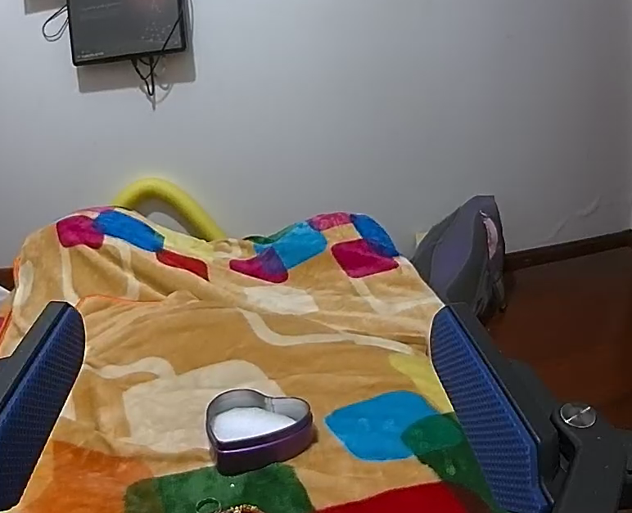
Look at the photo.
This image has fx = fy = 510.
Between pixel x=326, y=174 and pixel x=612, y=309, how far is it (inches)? ~47.3 inches
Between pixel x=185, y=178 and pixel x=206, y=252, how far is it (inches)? ~28.2 inches
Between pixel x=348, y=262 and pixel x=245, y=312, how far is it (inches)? ~14.1 inches
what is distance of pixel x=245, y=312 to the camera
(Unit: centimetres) ~67.4 centimetres
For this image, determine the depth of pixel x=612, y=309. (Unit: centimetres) ~166.3 centimetres
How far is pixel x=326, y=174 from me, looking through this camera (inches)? ~69.6 inches
